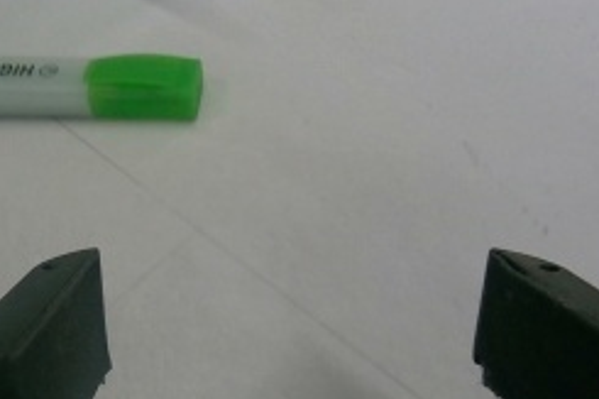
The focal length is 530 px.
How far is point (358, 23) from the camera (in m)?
0.228
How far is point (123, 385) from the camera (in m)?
0.146
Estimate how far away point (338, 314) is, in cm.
15.5
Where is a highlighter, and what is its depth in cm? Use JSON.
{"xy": [47, 89], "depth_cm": 19.4}
